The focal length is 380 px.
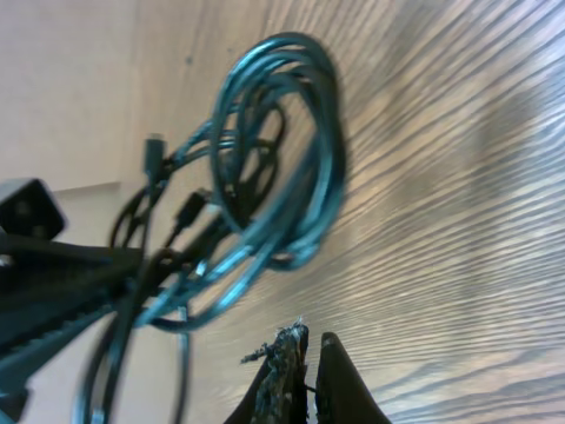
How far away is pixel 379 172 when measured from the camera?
0.24 metres

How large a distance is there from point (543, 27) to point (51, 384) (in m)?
0.91

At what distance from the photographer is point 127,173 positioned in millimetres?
892

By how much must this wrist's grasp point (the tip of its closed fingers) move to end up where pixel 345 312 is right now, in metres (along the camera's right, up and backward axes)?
(0.043, -0.048, -0.213)

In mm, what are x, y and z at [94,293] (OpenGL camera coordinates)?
(-87, -38, -187)

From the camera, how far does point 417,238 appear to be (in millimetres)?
225

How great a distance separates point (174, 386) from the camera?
0.95 metres

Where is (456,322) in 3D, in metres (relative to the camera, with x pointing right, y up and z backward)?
(0.102, -0.064, -0.215)

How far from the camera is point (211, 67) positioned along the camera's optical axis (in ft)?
1.32

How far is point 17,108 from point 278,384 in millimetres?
766

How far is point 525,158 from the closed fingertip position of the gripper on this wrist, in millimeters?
133

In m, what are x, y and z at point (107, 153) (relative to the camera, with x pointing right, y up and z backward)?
(-0.379, 0.128, -0.869)

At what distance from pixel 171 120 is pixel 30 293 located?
1.336 feet

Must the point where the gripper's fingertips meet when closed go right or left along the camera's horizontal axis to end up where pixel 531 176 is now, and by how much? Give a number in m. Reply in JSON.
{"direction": "right", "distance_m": 0.103}

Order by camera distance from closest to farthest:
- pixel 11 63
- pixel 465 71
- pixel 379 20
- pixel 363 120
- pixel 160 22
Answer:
pixel 465 71
pixel 379 20
pixel 363 120
pixel 160 22
pixel 11 63

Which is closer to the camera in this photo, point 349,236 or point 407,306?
point 407,306

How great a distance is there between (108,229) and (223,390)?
0.52 m

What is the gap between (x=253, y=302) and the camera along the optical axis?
46.1 cm

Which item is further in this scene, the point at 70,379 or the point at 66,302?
the point at 70,379

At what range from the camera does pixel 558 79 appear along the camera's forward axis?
0.467 feet

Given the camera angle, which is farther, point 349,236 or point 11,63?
point 11,63

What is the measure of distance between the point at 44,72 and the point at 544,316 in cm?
70.9

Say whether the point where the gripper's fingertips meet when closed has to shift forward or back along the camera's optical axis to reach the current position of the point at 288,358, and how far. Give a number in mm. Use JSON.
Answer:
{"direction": "back", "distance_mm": 19}

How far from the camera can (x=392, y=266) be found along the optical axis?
24.8cm

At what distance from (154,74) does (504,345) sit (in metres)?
0.55

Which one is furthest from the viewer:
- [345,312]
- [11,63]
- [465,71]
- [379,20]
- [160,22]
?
[11,63]

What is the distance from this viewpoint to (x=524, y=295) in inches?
6.93
